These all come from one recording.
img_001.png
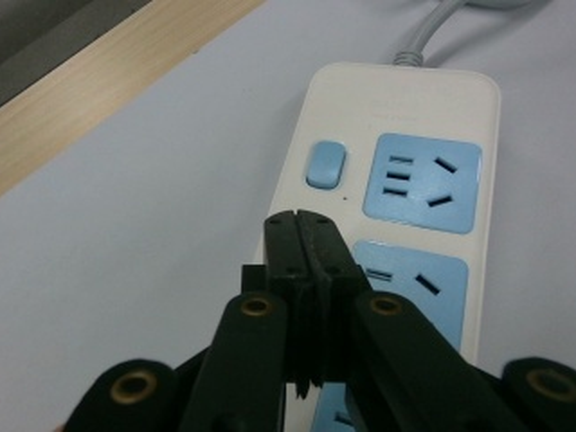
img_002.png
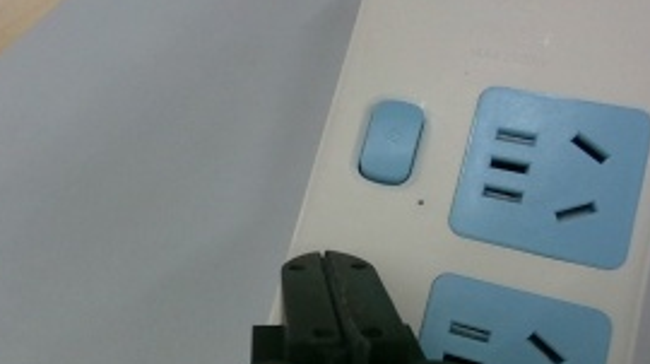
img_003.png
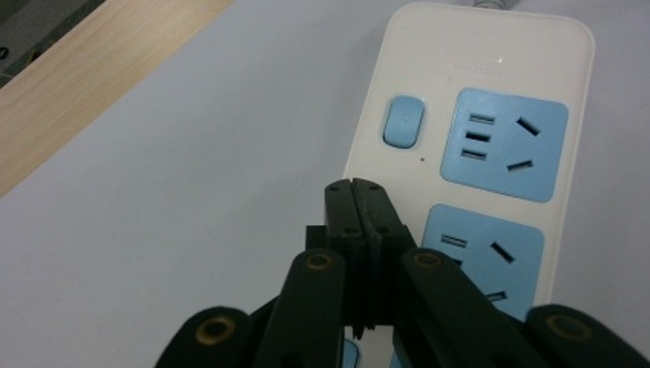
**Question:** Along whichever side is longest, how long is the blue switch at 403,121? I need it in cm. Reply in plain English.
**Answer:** About 1.8 centimeters.

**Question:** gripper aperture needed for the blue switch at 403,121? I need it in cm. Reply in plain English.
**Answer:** About 1.2 centimeters, judging by the image.

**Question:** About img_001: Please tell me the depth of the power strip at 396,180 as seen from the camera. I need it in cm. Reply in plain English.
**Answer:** Somewhere near 13.4 centimeters.

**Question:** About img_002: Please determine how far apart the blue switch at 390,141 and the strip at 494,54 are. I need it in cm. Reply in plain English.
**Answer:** Around 3.0 centimeters.

